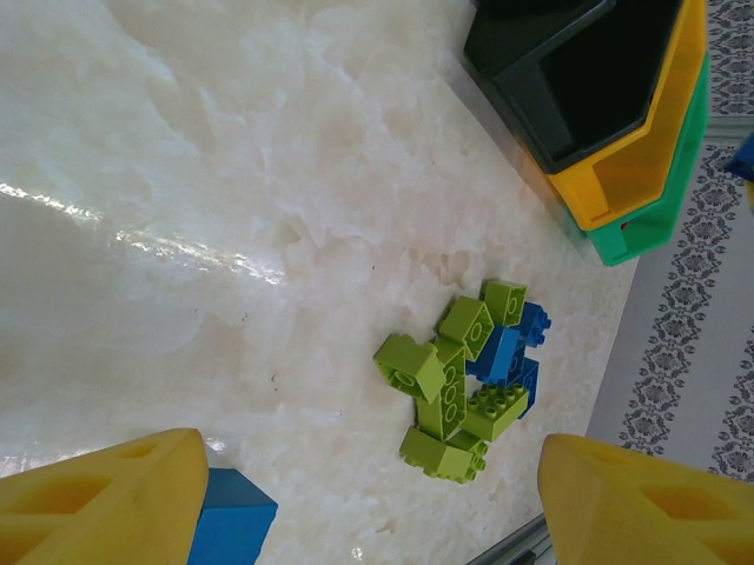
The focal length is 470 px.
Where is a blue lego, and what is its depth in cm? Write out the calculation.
Location: (490, 370)
Opposite edges: (484, 381), (499, 327)
Apparent size = √((499 - 484)² + (381 - 327)²) = 56 px
Real size ≈ 4.0 cm
Distance = focal length × real size / apparent size = 470 × 4.0 / 56 = 33.6 cm
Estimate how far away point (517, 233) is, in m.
0.384
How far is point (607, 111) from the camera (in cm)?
31.0
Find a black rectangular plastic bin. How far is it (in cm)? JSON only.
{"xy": [567, 70], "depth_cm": 33.6}
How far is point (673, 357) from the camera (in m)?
0.788
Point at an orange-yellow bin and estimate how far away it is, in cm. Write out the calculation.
Location: (621, 179)
Opposite edges: (577, 220), (704, 59)
Apparent size = √((704 - 577)² + (220 - 59)²) = 205 px
Real size ≈ 17.8 cm
Distance = focal length × real size / apparent size = 470 × 17.8 / 205 = 40.8 cm
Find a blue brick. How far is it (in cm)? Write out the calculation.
Location: (535, 320)
Opposite edges: (526, 344), (541, 306)
Apparent size = √((541 - 526)² + (344 - 306)²) = 41 px
Real size ≈ 3.6 cm
Distance = focal length × real size / apparent size = 470 × 3.6 / 41 = 41.3 cm
